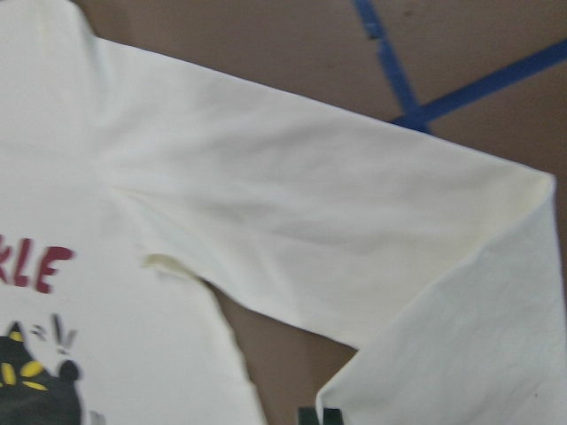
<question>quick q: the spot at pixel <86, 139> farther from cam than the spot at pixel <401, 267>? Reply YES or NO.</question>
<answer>YES.</answer>
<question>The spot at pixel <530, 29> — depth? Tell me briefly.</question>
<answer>21.5 cm, roughly.</answer>
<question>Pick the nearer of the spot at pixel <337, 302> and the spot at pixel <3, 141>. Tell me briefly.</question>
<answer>The spot at pixel <337, 302>, I think.</answer>
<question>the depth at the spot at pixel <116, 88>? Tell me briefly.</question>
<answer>Looks like 30.4 cm.</answer>
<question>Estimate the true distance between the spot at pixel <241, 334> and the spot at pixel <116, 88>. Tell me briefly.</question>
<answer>roughly 20.2 cm</answer>
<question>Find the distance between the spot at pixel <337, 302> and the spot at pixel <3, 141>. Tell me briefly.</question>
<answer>30.9 cm or so.</answer>
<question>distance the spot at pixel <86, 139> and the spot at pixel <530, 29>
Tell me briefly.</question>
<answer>About 30.3 cm.</answer>
